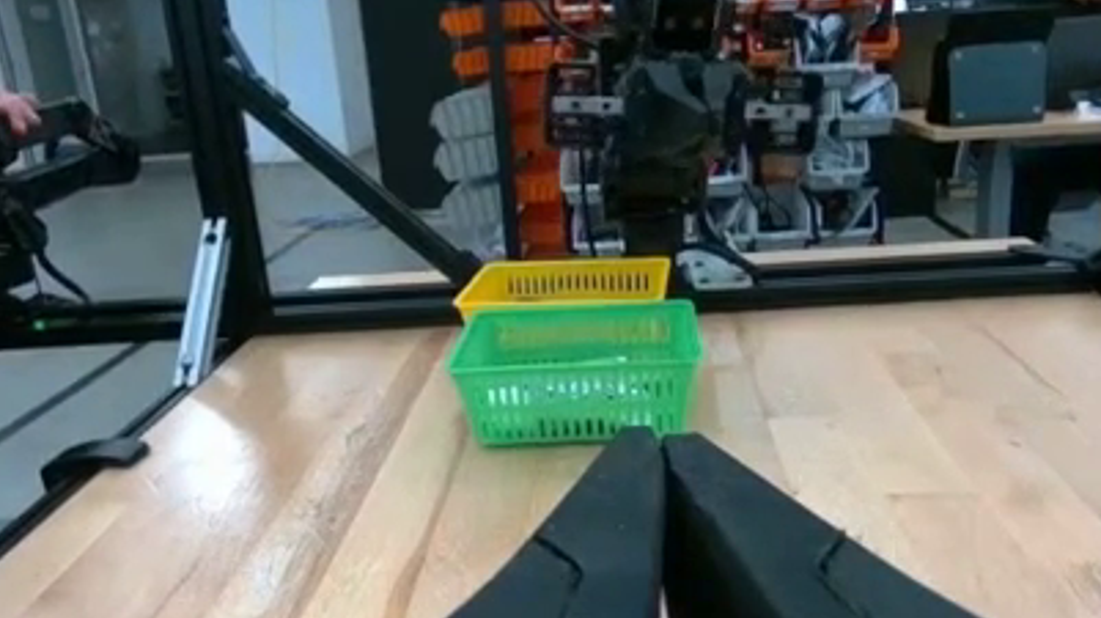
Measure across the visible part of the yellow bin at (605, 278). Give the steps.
Physical size: about 16.1 cm
Opposite edges: (461, 293), (669, 272)
Size in the image = sqrt((669 - 461)^2 + (293 - 272)^2) = 209 px
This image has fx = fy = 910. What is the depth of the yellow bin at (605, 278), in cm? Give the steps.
Depth = focal length * physical size / size in the image = 910 * 16.1 / 209 = 70.1 cm
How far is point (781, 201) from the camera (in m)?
2.486
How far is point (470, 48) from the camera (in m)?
2.373
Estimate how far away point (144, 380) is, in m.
0.764
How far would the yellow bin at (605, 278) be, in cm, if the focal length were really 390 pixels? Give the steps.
Depth = focal length * physical size / size in the image = 390 * 16.1 / 209 = 30.0 cm
